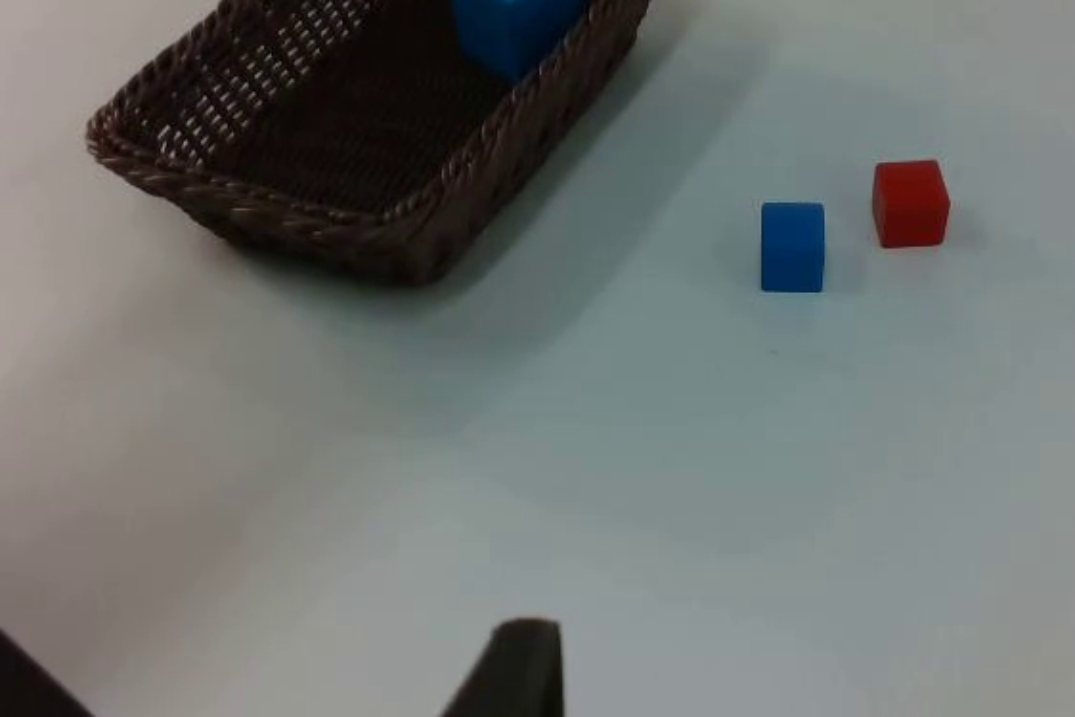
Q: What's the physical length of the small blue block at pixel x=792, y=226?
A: 1.6 in
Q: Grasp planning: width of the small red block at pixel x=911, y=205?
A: 1.4 in
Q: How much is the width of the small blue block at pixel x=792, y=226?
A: 1.1 in
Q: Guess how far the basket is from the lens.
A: 24.4 in
